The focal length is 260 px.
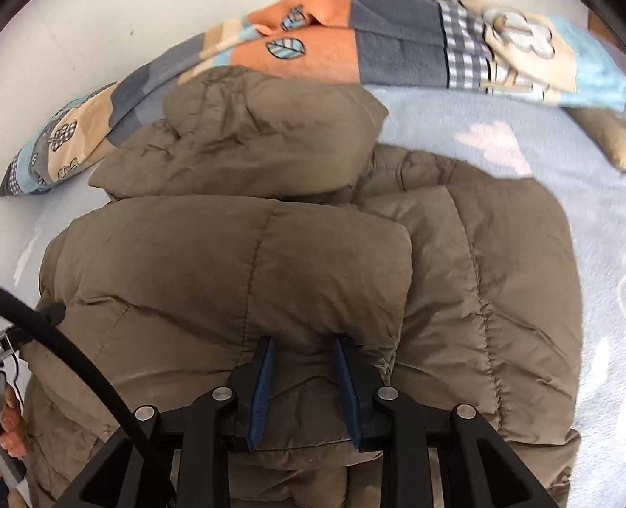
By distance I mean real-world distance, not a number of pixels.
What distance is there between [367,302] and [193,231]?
0.089 meters

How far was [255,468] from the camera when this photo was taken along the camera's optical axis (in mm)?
76

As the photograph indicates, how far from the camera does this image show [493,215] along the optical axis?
0.346ft

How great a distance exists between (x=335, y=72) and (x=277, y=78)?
0.367ft

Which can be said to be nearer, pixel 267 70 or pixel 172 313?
pixel 172 313

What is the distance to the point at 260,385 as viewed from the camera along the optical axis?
76mm

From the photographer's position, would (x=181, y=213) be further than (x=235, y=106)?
No

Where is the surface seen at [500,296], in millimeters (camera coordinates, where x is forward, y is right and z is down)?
(88, 80, 16)

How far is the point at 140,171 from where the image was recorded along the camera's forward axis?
190 millimetres

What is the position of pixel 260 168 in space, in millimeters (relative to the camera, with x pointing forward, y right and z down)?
(158, -33, -55)

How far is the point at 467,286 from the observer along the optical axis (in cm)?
9.7

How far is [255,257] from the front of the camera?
110mm

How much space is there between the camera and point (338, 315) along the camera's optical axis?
3.96 inches

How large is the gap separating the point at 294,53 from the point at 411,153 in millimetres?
222

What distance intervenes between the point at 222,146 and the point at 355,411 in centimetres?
18.3

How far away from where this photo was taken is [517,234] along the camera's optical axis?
0.318ft

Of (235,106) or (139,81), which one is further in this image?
(139,81)

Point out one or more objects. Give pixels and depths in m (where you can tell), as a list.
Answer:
- hood (246,124): 0.175 m
- patterned blanket (394,35)
